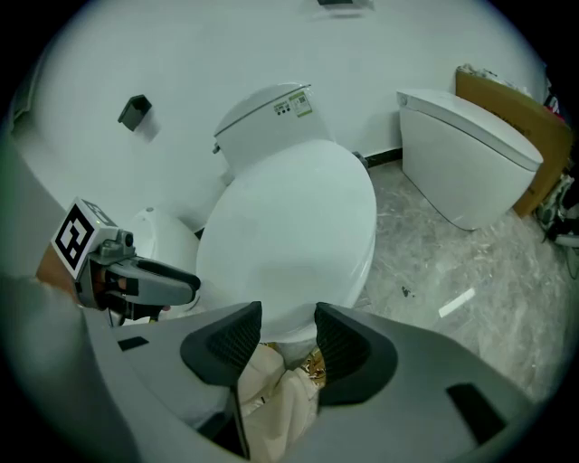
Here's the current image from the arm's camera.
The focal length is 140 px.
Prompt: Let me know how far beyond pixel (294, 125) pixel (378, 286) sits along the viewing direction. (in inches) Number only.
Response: 3.9

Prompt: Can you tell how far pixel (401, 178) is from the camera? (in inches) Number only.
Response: 26.7

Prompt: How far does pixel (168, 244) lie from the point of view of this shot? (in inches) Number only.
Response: 27.1

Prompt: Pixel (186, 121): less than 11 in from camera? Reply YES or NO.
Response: NO.

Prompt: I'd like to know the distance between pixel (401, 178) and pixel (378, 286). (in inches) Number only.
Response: 26.7

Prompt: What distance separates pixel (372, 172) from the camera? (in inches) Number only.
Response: 31.4

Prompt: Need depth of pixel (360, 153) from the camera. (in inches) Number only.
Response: 29.8

